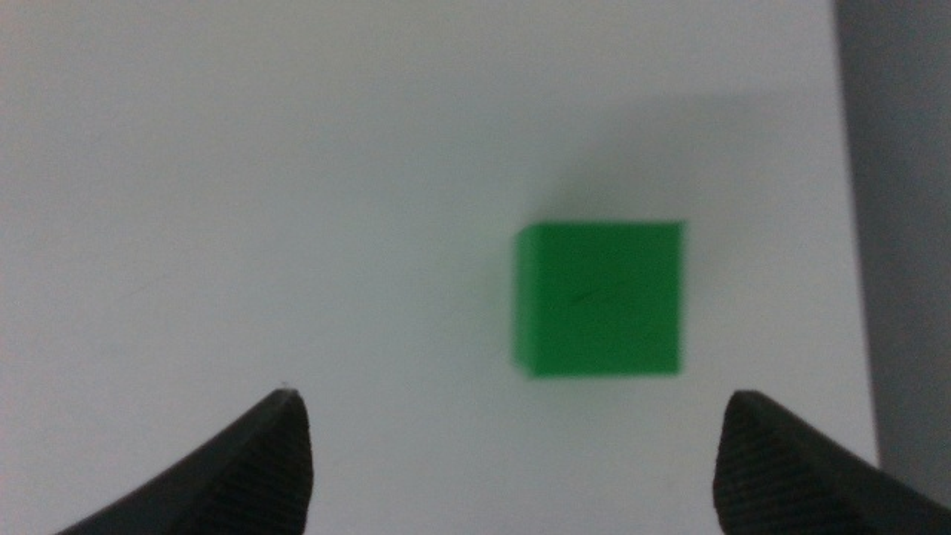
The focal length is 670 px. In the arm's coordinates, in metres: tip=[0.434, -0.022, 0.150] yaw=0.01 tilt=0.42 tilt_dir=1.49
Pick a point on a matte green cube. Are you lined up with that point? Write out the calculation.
Matte green cube: at (596, 268)
Spot straight below the gripper: (477, 370)
Gap right in the image ≈ 0.035 m
Gap up in the image ≈ 0.038 m
Image right, in the arm's axes = (cos(yaw), sin(yaw)) = (cos(0.01), sin(0.01)) = (1.000, 0.010)
Image up, in the arm's axes = (-sin(yaw), cos(yaw)) = (-0.010, 1.000)
Move = gap right × image right + gap up × image up = 0.035 × (1.000, 0.010) + 0.038 × (-0.010, 1.000) = (0.035, 0.038) m
Goal = tip + move = (0.434, -0.022) + (0.035, 0.038) = (0.469, 0.016) m
Distance to move = √(0.035² + 0.038²) = 0.052 m
Lined up (within 0.02 m)? 0.052 ≥ 0.02, so no
